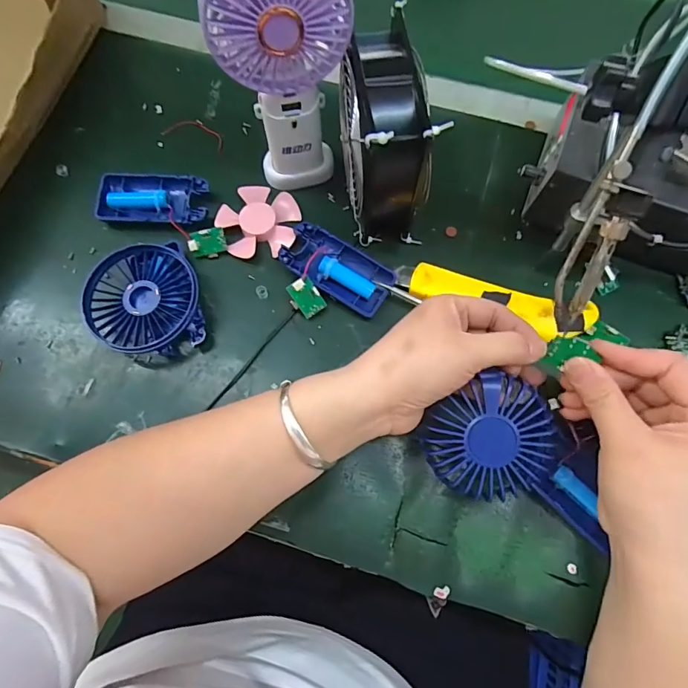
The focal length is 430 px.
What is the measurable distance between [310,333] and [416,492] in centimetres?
14.6

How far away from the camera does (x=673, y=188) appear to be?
0.30 m

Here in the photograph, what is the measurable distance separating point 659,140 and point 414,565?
0.29 meters

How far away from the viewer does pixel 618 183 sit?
209 mm

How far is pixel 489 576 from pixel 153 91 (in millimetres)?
516

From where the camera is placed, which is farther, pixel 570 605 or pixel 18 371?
pixel 18 371

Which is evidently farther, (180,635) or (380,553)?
(180,635)

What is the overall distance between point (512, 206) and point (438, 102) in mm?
133

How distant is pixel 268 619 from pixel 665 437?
340mm

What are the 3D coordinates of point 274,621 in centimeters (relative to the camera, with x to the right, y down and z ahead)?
(-6.1, 24.5, 37.5)

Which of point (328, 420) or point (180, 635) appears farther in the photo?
point (180, 635)

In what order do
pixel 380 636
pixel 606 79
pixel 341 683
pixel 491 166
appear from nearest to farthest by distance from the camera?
1. pixel 606 79
2. pixel 341 683
3. pixel 491 166
4. pixel 380 636

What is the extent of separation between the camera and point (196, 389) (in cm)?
33.3

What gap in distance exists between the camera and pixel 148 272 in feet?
1.11

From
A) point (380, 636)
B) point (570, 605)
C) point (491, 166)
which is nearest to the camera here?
point (570, 605)

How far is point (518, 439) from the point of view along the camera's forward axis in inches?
10.53

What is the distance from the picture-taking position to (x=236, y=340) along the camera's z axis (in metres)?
0.35

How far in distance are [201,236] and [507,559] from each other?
34.1cm

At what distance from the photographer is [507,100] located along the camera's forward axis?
1.332 ft

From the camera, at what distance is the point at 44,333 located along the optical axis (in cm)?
34.3

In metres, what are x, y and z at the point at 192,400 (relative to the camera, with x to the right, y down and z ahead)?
(-0.118, 0.044, 0.332)

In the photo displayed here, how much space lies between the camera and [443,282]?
34.6 cm

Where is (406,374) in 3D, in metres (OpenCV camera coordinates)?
(0.037, 0.018, 0.250)
